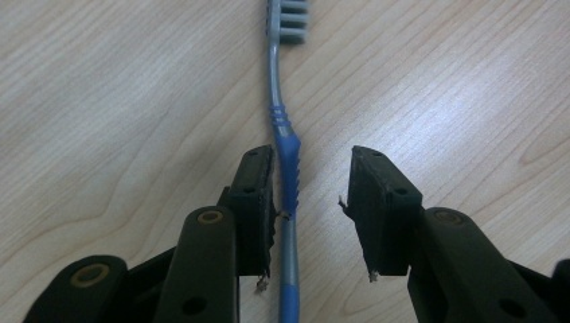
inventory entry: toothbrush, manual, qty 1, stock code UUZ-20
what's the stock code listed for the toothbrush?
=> the stock code listed is UUZ-20.
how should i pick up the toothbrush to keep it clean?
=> grab it by the handle and avoid touching the bristles.
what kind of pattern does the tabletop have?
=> a light wood grain
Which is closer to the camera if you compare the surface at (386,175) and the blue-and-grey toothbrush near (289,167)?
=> The surface at (386,175)
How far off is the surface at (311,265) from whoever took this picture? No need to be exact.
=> About 14 cm
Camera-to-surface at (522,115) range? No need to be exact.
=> About 14 cm
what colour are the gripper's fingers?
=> the gripper's fingers are black.
